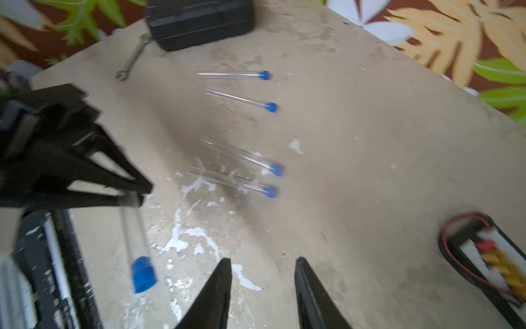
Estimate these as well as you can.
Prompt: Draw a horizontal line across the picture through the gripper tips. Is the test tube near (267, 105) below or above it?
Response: Above

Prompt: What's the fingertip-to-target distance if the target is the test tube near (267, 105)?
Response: Around 307 mm

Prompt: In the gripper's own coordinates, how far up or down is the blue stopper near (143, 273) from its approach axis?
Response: 41 mm down

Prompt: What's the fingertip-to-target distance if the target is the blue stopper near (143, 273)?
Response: Around 101 mm

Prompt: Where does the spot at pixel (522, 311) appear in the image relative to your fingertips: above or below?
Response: Below

